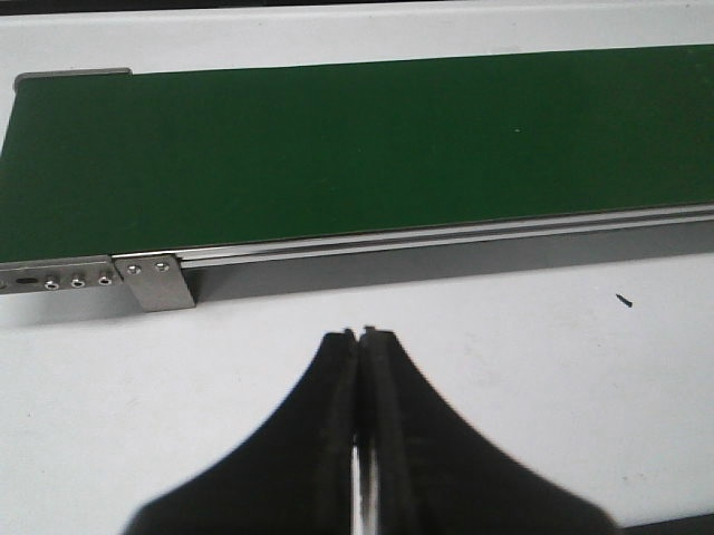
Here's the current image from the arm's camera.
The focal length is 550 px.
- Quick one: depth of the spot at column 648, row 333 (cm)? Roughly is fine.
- 38 cm
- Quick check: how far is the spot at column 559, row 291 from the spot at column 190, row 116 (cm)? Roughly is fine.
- 28 cm
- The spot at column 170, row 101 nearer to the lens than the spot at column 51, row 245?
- nope
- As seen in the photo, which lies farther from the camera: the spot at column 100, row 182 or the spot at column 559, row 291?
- the spot at column 559, row 291
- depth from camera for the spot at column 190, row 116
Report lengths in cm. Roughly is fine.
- 37 cm
